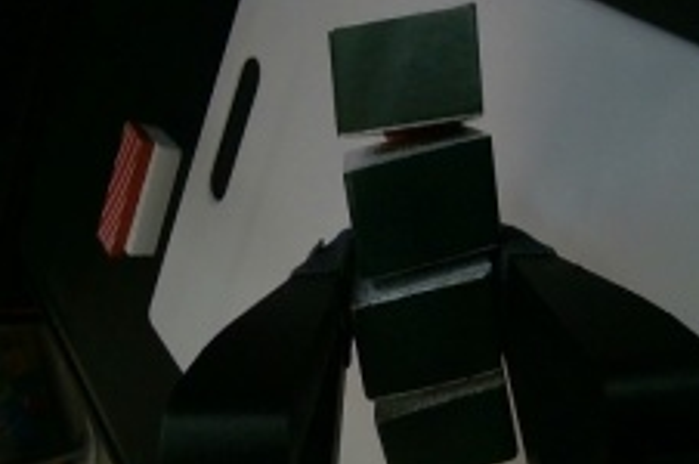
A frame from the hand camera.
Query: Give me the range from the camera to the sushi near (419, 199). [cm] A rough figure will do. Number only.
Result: 11
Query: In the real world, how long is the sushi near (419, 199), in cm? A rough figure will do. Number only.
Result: 3
